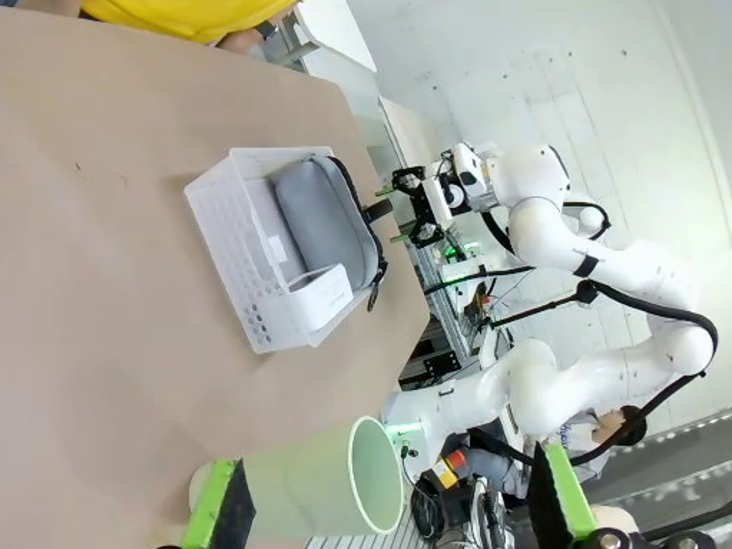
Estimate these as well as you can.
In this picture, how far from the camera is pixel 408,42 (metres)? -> approx. 3.49 m
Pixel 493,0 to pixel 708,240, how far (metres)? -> approx. 2.22 m
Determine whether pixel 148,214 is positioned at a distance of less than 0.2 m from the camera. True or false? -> false
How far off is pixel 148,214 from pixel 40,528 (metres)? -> approx. 0.30 m
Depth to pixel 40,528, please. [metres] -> approx. 0.25 m
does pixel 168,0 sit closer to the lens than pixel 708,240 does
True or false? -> true
